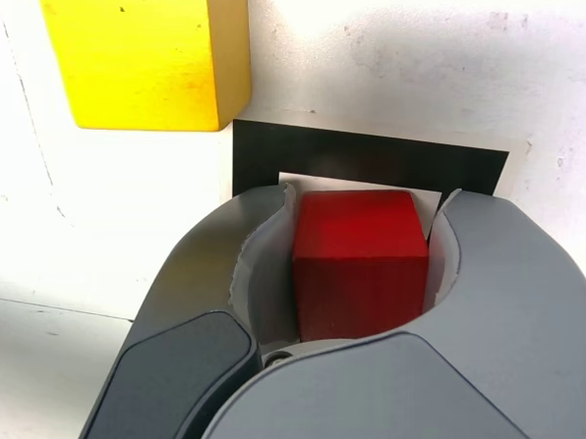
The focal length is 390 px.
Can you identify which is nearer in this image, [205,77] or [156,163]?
[205,77]

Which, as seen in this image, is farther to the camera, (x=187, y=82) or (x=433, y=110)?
(x=433, y=110)

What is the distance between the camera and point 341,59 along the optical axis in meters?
0.124

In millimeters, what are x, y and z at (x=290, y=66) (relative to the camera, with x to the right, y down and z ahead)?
(-1, -50, 126)

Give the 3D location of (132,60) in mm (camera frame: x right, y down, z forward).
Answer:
(-39, -38, 92)

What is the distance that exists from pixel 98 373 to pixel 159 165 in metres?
0.147

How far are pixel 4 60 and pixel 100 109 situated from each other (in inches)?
2.79

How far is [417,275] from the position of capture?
0.373 ft

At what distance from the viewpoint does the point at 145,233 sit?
167 millimetres

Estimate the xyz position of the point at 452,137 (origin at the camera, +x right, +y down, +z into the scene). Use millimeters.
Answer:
(55, -28, 132)

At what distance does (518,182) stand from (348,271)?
74 mm

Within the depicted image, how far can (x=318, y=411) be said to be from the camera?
2.10 inches

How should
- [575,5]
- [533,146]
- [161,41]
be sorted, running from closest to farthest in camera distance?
[161,41] → [575,5] → [533,146]

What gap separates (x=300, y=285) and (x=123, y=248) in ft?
0.317

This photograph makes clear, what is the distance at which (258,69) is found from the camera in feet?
0.420

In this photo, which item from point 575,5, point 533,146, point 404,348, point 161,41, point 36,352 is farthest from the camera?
point 36,352

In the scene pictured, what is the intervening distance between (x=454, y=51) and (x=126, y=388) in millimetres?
125

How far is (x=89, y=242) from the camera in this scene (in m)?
0.173

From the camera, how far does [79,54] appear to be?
0.303 ft

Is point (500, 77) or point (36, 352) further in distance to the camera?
point (36, 352)

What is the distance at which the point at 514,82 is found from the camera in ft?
0.397

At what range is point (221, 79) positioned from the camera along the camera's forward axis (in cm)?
9.8
